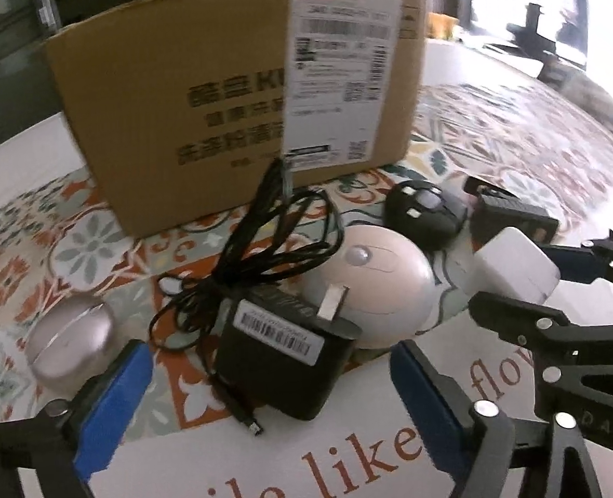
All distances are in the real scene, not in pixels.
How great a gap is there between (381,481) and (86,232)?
26.3 centimetres

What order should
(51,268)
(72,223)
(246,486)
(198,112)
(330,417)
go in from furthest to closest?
(72,223) > (51,268) > (198,112) > (330,417) > (246,486)

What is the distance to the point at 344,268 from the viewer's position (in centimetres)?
15.1

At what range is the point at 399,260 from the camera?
154mm

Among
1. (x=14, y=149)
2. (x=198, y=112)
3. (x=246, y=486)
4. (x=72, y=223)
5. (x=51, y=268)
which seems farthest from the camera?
(x=14, y=149)

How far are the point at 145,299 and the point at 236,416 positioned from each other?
93mm

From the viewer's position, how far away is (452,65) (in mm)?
511

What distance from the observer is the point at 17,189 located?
0.268 m

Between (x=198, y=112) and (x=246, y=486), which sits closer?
(x=246, y=486)

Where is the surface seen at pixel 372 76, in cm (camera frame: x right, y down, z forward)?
(4.6, -11.2, 18.5)

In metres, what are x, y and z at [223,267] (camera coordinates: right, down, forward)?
(-0.038, 0.009, 0.143)

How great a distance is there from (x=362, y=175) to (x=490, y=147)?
0.171 metres

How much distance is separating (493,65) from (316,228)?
2.296 feet

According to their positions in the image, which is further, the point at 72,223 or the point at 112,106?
the point at 72,223

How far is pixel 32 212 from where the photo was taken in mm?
236

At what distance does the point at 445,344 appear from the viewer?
158 millimetres

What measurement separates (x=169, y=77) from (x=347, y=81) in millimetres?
107

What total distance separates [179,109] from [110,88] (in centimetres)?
4.0

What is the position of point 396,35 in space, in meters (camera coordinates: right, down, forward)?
(0.062, -0.137, 0.167)

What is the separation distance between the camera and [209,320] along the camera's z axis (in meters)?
0.155

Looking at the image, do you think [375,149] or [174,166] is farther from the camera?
[375,149]

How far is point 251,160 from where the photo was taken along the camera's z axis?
0.649 ft

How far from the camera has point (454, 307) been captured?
0.173 metres
